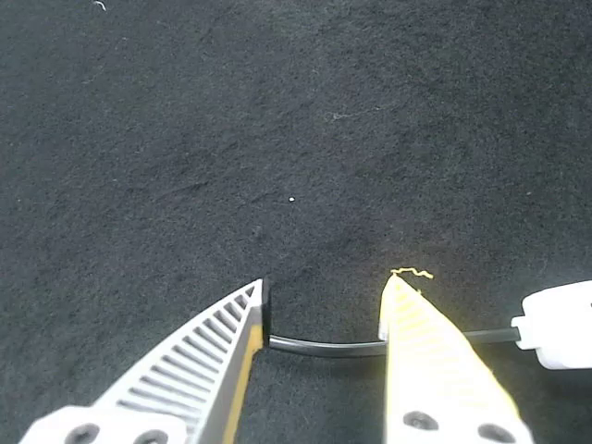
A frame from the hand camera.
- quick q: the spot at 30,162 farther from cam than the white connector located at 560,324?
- Yes
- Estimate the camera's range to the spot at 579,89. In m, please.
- 0.201 m
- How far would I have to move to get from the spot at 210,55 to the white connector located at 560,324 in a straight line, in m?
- 0.204 m
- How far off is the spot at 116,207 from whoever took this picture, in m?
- 0.204 m
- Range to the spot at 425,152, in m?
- 0.197 m
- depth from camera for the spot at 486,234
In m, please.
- 0.181 m
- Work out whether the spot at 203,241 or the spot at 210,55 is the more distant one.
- The spot at 210,55
